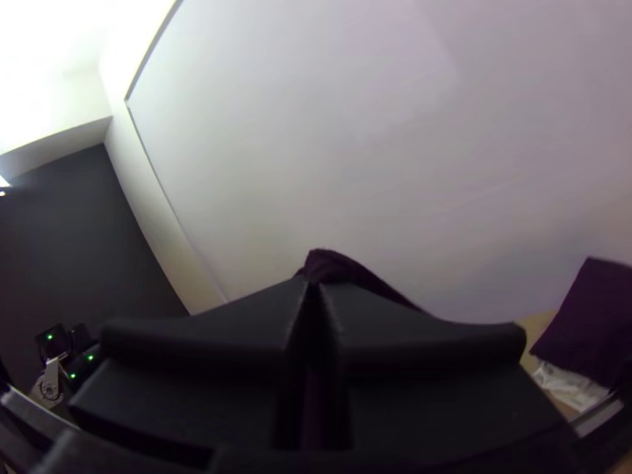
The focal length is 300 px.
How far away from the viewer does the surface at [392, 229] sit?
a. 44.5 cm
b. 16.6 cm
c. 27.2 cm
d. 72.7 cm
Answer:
d. 72.7 cm
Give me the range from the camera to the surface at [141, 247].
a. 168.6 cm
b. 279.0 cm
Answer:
a. 168.6 cm
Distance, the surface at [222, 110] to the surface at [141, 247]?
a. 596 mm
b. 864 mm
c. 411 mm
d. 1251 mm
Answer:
d. 1251 mm
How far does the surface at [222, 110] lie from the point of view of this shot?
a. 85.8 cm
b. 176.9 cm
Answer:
a. 85.8 cm
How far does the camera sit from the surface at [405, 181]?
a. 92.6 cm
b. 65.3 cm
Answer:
b. 65.3 cm
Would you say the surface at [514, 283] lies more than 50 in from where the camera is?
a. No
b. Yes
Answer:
a. No
